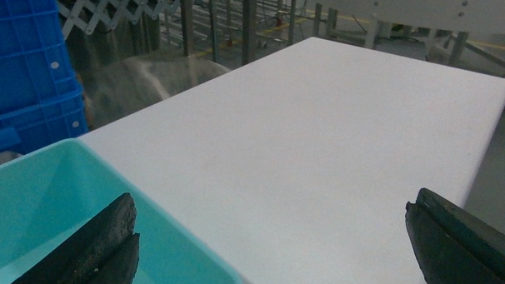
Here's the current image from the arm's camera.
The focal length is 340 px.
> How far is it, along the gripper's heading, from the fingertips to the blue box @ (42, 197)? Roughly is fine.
~18 centimeters
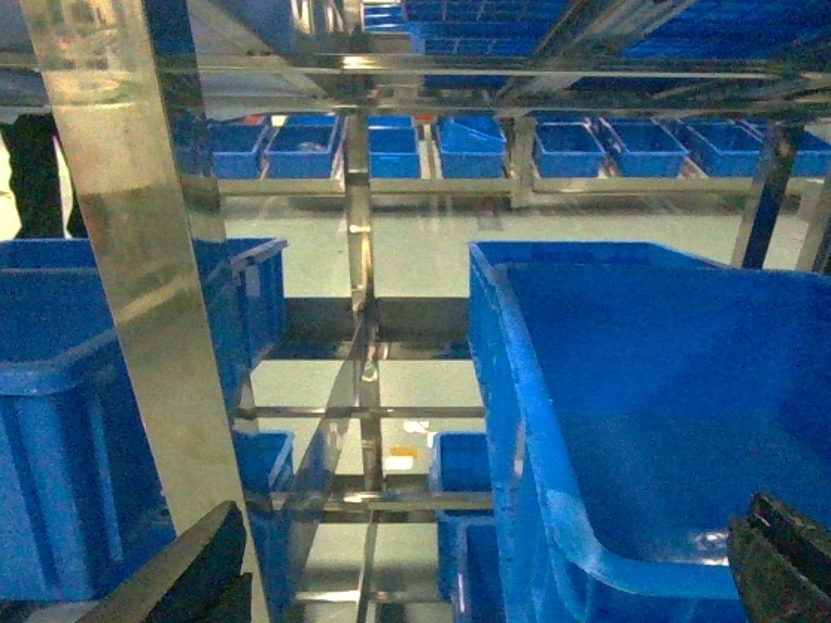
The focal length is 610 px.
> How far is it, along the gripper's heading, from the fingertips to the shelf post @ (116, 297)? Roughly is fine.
~14 centimeters
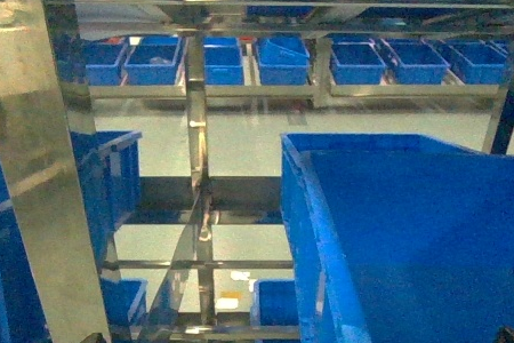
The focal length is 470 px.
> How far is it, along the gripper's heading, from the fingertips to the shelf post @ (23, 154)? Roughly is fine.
~14 centimeters
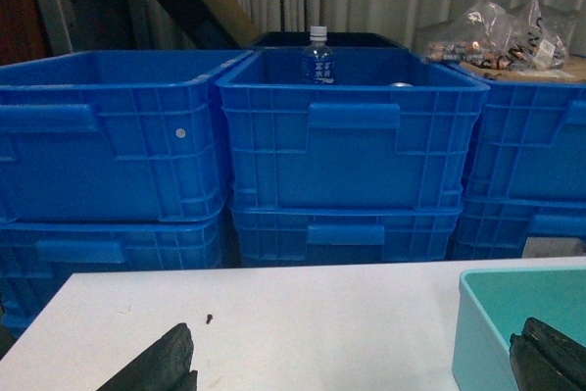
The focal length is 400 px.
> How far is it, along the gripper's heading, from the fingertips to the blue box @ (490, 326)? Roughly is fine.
~12 centimeters
